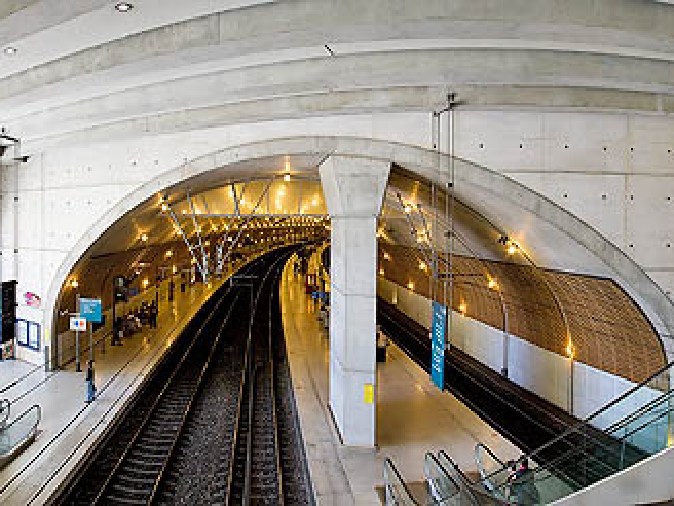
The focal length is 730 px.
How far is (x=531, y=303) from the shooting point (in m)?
18.1

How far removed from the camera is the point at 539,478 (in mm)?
8308

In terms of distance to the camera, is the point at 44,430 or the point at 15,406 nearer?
the point at 44,430

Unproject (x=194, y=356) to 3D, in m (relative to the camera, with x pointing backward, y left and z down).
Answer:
(-22.13, 4.32, 3.15)

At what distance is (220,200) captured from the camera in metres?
20.2

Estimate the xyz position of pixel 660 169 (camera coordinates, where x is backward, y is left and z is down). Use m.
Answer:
(-12.93, -5.77, -1.48)

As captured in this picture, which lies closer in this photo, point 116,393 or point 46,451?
point 46,451

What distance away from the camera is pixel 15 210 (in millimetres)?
20377

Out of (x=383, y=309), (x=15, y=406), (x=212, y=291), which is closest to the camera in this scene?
(x=15, y=406)

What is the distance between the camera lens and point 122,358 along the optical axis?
20961 millimetres

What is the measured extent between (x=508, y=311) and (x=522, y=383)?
201 cm

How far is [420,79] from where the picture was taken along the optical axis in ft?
31.0

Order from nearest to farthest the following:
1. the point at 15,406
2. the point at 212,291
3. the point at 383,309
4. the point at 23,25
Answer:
the point at 23,25
the point at 15,406
the point at 383,309
the point at 212,291

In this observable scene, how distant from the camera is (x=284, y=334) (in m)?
26.1

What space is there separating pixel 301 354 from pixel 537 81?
558 inches

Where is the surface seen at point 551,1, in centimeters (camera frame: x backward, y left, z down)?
(-657, -194, -227)

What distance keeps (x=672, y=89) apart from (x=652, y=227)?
156 inches

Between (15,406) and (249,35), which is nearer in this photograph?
(249,35)

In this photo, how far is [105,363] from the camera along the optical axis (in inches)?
804

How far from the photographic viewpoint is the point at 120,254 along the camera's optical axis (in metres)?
21.9

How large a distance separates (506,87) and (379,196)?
3.01 m

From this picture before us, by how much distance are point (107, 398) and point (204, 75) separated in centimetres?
854

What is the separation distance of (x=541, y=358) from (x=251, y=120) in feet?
32.2
